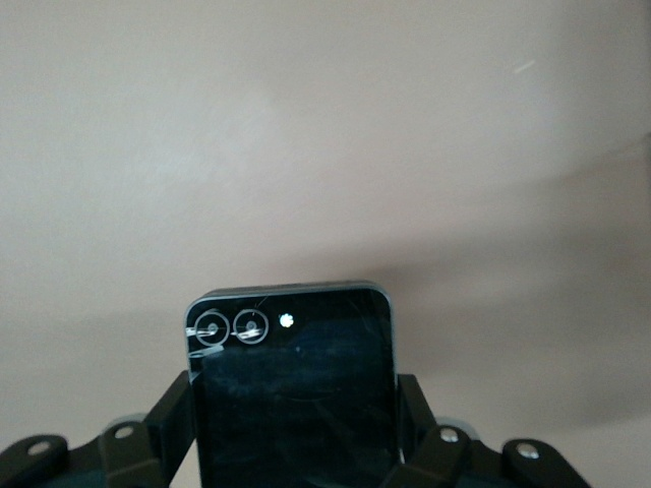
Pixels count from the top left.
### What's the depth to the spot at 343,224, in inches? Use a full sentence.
From the lens, the spot at 343,224 is about 11.8 in away.

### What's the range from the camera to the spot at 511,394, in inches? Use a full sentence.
Along the camera's viewing axis, the spot at 511,394 is 12.6 in out.

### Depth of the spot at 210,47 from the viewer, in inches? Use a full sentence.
The spot at 210,47 is at a depth of 11.1 in.

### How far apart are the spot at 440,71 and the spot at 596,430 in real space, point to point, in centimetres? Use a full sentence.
The real-world distance between the spot at 440,71 and the spot at 596,430 is approximately 31.8 cm.

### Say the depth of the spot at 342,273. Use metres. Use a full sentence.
Relative to the camera, the spot at 342,273 sits at a depth of 0.303 m.

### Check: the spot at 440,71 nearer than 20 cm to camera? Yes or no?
no

